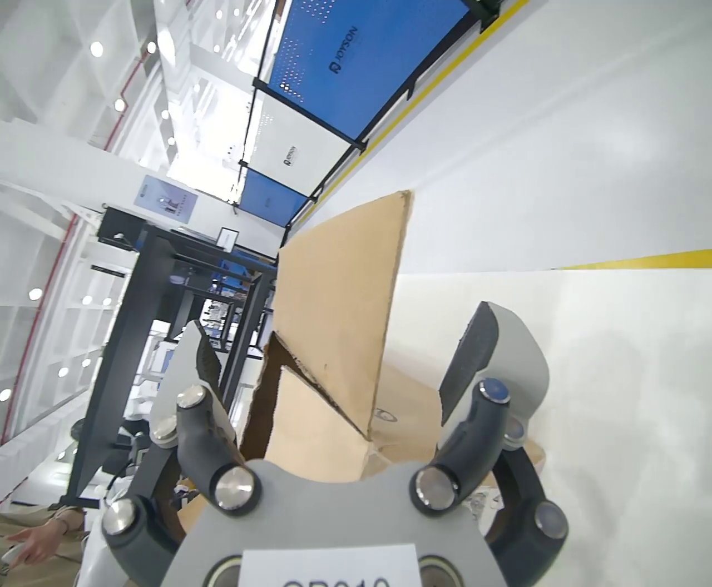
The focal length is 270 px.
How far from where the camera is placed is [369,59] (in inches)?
75.35

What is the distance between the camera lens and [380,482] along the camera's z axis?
0.195 feet

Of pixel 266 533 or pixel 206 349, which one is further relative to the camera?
pixel 206 349

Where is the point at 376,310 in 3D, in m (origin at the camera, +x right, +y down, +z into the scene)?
(0.011, 0.007, 0.120)

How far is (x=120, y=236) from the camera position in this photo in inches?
121.76

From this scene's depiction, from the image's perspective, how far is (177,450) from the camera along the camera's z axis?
2.67 inches

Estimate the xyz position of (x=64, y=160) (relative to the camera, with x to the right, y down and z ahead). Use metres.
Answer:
(-3.299, -1.582, 2.848)

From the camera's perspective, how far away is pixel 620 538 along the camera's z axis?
5.57 inches

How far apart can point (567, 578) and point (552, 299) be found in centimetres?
19.2

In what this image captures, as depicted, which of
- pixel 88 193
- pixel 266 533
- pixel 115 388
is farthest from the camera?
pixel 88 193

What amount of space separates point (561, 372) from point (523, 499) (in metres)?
0.174

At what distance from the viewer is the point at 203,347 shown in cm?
10.0

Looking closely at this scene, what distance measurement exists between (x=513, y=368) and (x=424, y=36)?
2477mm

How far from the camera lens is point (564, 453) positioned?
183 millimetres

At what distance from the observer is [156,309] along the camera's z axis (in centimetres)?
92.3

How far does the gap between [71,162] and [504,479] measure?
4.605 metres

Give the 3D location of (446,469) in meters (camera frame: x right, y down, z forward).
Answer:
(0.022, 0.039, 0.060)

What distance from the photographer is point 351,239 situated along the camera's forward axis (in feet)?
0.500

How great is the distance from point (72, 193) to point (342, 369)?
4406mm

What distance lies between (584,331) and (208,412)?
0.798ft

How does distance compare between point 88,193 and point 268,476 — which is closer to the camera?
point 268,476

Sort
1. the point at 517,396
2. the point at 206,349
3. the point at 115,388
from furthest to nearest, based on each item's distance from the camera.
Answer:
the point at 115,388, the point at 206,349, the point at 517,396
